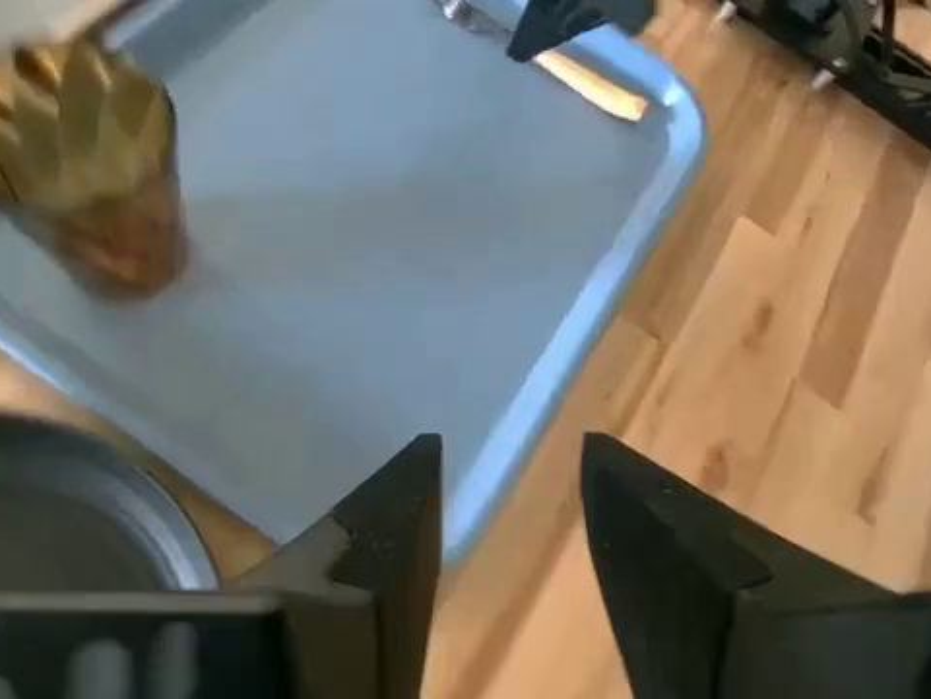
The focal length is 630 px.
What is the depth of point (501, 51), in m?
0.487
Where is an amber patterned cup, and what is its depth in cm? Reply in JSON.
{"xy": [55, 115], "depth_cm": 28.0}
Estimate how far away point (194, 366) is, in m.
0.352
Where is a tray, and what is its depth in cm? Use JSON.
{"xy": [429, 204], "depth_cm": 42.5}
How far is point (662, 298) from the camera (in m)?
0.448
